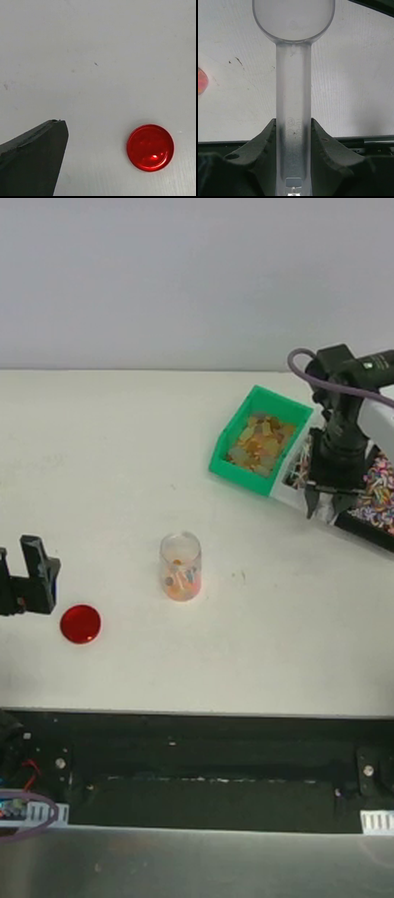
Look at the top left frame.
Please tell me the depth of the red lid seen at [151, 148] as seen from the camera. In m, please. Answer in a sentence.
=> The red lid seen at [151, 148] sits 0.386 metres from the camera.
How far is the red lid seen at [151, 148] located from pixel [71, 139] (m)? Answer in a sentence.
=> The segment joining the red lid seen at [151, 148] and pixel [71, 139] has a length of 0.111 metres.
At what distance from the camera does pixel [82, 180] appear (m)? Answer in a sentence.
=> In this image, the depth of pixel [82, 180] is roughly 0.392 metres.
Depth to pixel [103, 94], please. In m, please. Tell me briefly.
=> The image puts pixel [103, 94] at a depth of 0.427 metres.
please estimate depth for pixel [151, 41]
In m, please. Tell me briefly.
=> In camera coordinates, pixel [151, 41] has a depth of 0.448 metres.
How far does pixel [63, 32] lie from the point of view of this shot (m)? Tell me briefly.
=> Pixel [63, 32] appears at a camera distance of 0.466 metres.
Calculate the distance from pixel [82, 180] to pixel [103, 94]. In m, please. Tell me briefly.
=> distance from pixel [82, 180] to pixel [103, 94] is roughly 0.124 metres
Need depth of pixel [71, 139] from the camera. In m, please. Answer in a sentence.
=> From the look of it, pixel [71, 139] is 0.411 metres from the camera.
